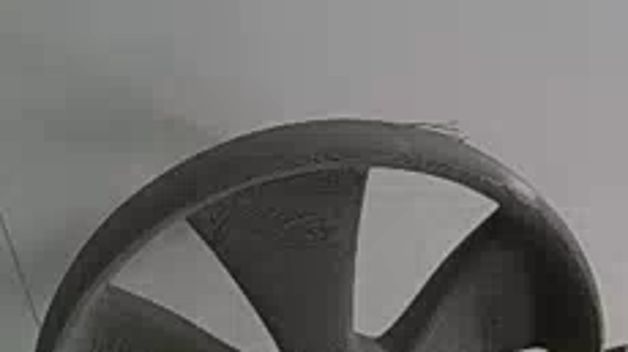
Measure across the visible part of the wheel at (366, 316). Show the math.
Physical size ~ 26.4 cm
Edges: (47, 316), (599, 316)
Apparent size = 599 - 47 = 552 px
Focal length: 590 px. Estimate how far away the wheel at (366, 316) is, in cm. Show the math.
Distance from the camera = focal length * physical size / apparent size = 590 * 26.4 / 552 = 28.2 cm
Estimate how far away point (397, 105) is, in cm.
50.9
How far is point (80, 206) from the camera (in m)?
0.481
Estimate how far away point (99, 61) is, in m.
0.443
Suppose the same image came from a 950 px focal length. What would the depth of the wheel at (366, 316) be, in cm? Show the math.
Distance from the camera = focal length * physical size / apparent size = 950 * 26.4 / 552 = 45.4 cm
